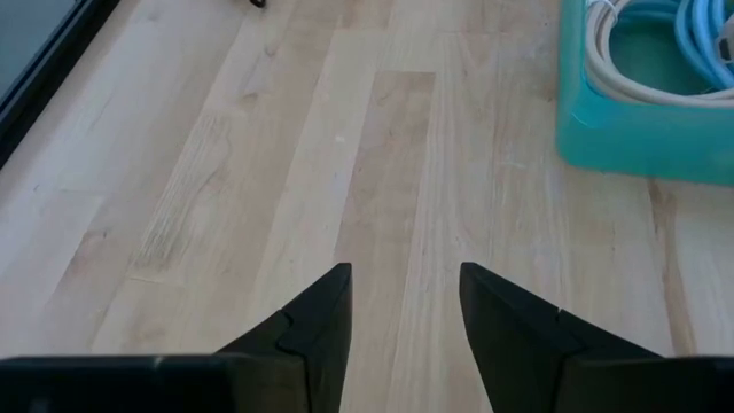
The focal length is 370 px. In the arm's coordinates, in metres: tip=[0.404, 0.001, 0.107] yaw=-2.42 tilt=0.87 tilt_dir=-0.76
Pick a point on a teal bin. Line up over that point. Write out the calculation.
Teal bin: at (656, 141)
Spot straight below the gripper: (410, 343)
Error right in the image ≈ 0.142 m
Error up in the image ≈ 0.096 m
Image right, in the arm's axes = (cos(yaw), sin(yaw)) = (cos(-2.42), sin(-2.42)) = (-0.751, -0.661)
Image up, in the arm's axes = (-sin(yaw), cos(yaw)) = (0.661, -0.751)
Move = error right × image right + error up × image up = 0.142 × (-0.751, -0.661) + 0.096 × (0.661, -0.751) = (-0.043, -0.166) m
New position = tip + move = (0.404, 0.001) + (-0.043, -0.166) = (0.361, -0.165) m
Distance to move = √((-0.043)² + (-0.166)²) = 0.171 m
Lined up already (within 0.02 m)? 0.171 ≥ 0.02, so no
